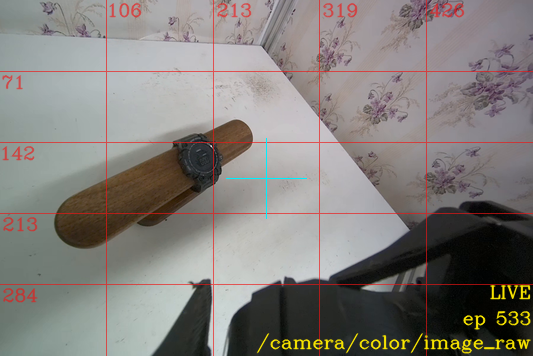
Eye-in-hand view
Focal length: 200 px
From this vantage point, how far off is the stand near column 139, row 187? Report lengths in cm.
20.9 centimetres.
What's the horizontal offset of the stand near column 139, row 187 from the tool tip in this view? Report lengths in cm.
11.3 centimetres to the left.
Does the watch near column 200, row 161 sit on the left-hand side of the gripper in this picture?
Yes.
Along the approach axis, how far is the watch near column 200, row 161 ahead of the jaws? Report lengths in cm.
16.1 centimetres.
